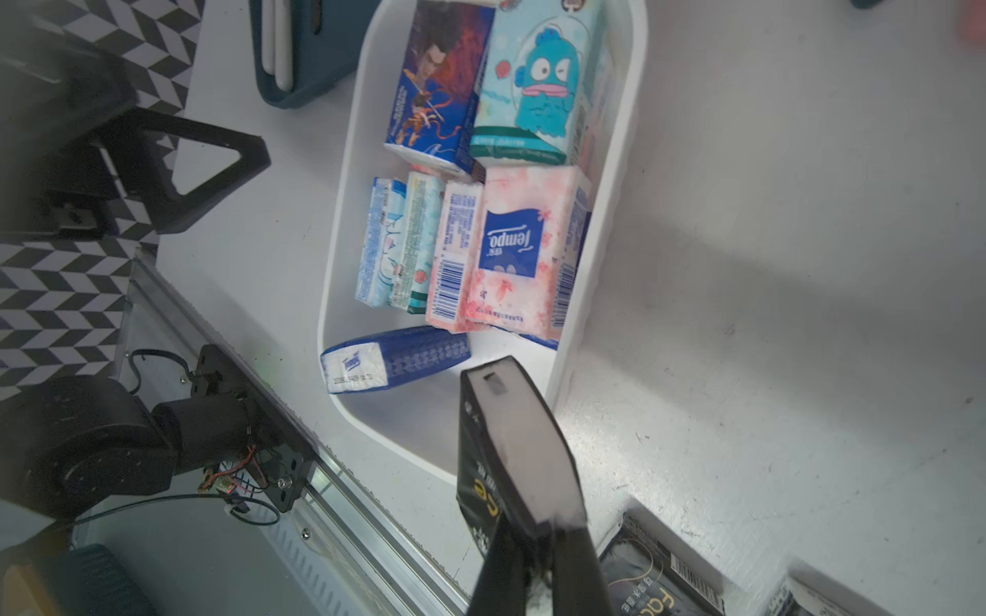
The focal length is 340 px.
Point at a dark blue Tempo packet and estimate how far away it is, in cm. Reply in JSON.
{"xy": [395, 363], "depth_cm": 19.0}
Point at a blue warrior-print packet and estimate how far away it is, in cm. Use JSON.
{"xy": [437, 85], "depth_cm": 17.9}
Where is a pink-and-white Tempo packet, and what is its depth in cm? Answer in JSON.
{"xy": [523, 250], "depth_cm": 15.6}
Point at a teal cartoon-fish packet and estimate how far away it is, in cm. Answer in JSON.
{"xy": [534, 80], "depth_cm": 15.5}
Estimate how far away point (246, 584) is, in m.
0.356
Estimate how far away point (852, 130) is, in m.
0.156
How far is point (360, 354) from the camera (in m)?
0.189
